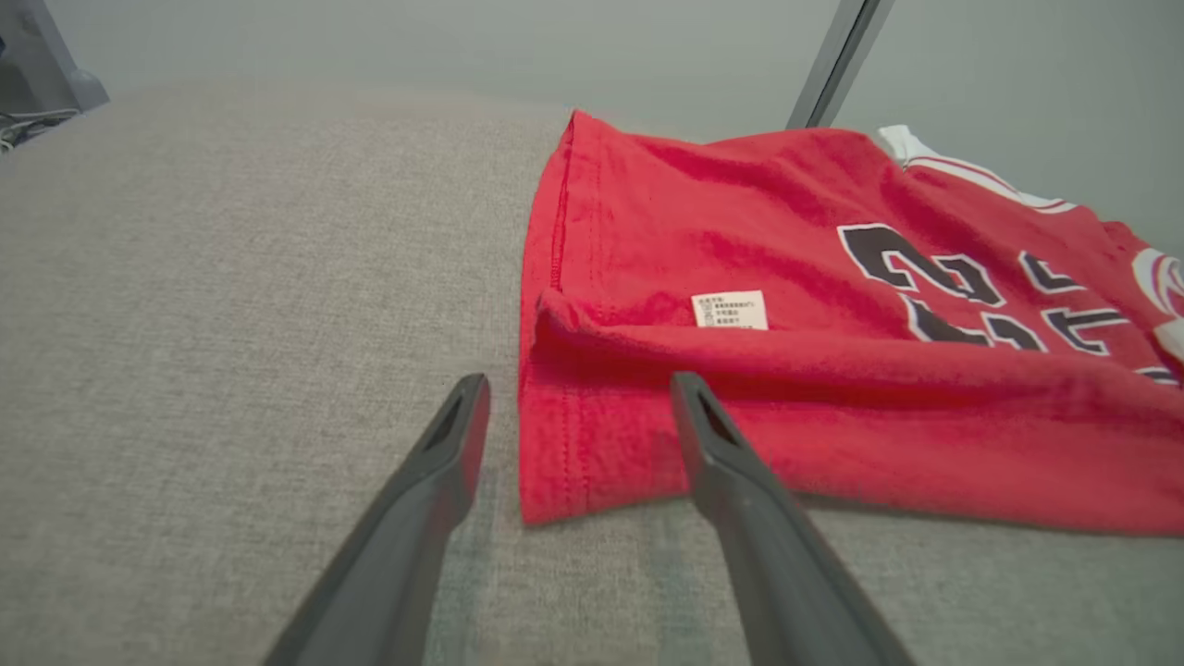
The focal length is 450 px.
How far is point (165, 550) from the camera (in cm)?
10.3
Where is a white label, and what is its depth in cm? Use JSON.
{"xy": [733, 308], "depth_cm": 16.8}
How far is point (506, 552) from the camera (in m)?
0.115
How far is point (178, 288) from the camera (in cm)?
15.5
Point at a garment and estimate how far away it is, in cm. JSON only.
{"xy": [951, 385], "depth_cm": 15.3}
